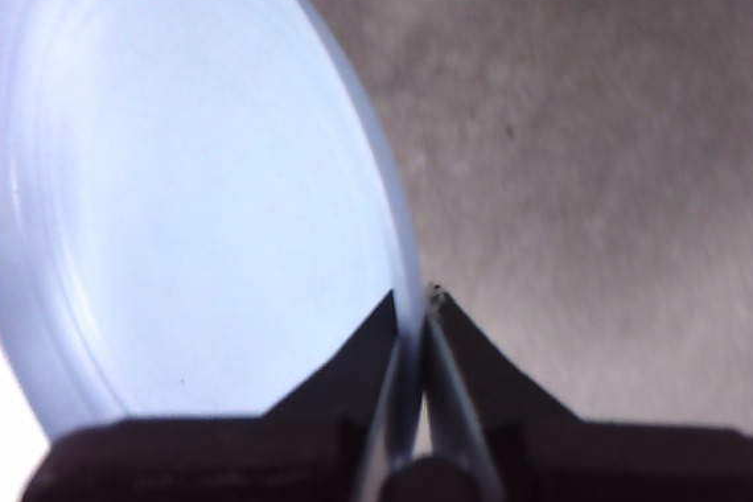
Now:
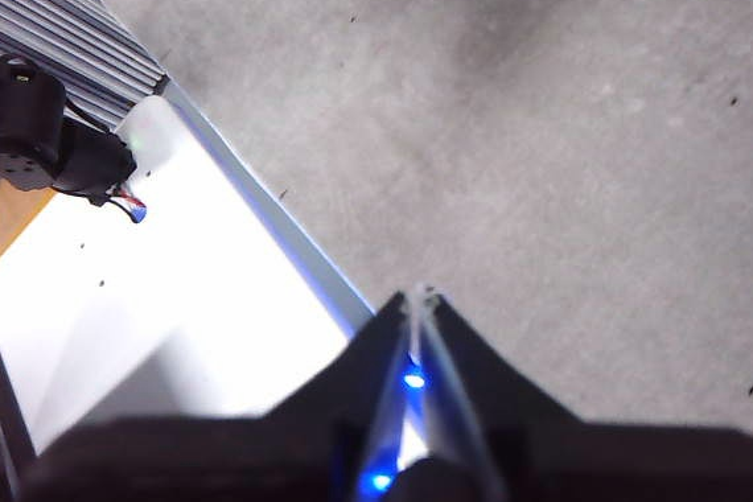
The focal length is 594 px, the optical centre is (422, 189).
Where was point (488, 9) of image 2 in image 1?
hidden
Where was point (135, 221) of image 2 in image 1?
out of view
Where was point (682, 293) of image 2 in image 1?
[518, 350]
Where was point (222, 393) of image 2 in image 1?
out of view
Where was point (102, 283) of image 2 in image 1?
out of view
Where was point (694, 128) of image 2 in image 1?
[480, 170]
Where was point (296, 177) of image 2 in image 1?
hidden
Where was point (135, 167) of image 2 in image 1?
out of view
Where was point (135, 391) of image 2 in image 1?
out of view
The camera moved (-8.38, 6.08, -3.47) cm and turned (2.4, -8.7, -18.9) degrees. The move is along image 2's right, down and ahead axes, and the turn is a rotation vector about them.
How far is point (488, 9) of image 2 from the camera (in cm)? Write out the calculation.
Match in image 1: hidden, so can't triangulate
Estimated depth ≈ 45.3 cm
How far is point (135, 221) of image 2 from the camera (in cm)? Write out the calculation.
Match in image 1: out of view, so can't triangulate
Estimated depth ≈ 54.0 cm
